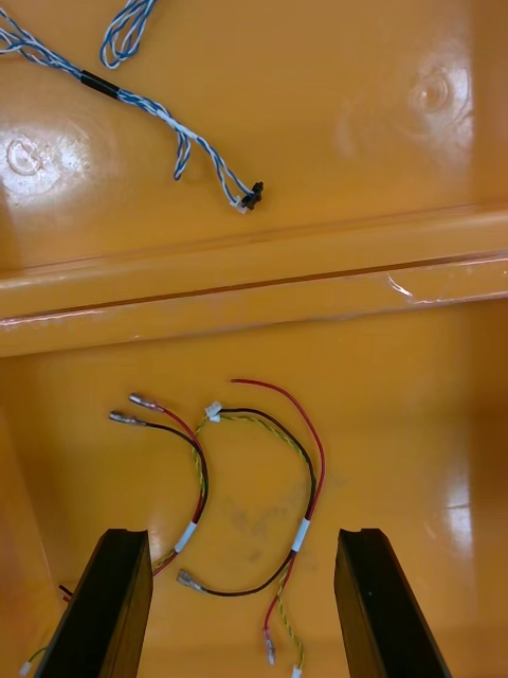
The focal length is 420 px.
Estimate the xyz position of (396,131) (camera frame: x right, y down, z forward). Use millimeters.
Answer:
(75, -103, 207)

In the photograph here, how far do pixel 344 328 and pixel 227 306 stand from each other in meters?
0.090

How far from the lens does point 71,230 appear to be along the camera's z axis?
223 mm

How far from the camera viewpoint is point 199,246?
8.71 inches

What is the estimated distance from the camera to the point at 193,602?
274 mm

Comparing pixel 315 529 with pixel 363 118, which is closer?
pixel 363 118

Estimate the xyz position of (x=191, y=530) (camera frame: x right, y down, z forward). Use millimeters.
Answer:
(-33, 119, 258)

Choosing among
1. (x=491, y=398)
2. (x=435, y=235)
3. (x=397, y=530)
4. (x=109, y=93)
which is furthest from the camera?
(x=397, y=530)

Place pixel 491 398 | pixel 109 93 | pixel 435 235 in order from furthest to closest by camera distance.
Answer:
pixel 491 398, pixel 109 93, pixel 435 235

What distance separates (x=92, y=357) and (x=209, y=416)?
0.245ft

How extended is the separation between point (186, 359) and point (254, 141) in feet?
0.395

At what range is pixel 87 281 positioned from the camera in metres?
0.166

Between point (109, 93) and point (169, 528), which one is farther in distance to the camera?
point (169, 528)

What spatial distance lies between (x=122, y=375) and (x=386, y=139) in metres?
0.189

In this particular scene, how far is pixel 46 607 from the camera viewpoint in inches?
10.61

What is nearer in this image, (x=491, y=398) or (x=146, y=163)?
(x=146, y=163)

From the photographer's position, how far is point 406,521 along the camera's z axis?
255mm

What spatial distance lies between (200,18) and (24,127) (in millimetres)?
103

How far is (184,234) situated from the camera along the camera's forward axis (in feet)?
0.727

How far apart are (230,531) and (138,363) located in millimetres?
120

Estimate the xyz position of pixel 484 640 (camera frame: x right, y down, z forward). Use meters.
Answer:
(0.158, 0.199, 0.273)

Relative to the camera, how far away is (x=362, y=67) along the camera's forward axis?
20.0cm

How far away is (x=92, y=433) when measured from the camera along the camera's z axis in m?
0.249
